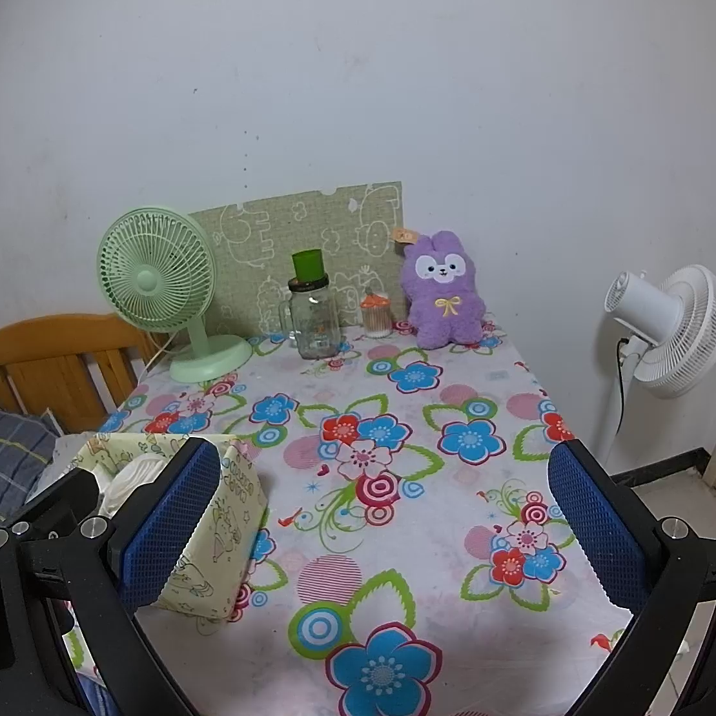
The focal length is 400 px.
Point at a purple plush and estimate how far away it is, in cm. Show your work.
Position in the image: (438, 275)
Edges: (408, 297), (473, 284)
Size in pixels = sqrt((473 - 408)^2 + (297 - 284)^2) = 66 px
Real size: about 11.8 cm
Distance = focal length * real size / size in pixels = 400 * 11.8 / 66 = 71.5 cm
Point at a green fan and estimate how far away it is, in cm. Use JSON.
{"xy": [154, 261], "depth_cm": 53.2}
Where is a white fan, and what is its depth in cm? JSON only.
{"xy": [678, 321], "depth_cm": 61.8}
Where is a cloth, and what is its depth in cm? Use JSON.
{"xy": [419, 581], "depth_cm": 28.6}
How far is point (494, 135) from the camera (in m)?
0.683
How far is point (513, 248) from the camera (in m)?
0.772
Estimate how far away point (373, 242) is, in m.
0.765
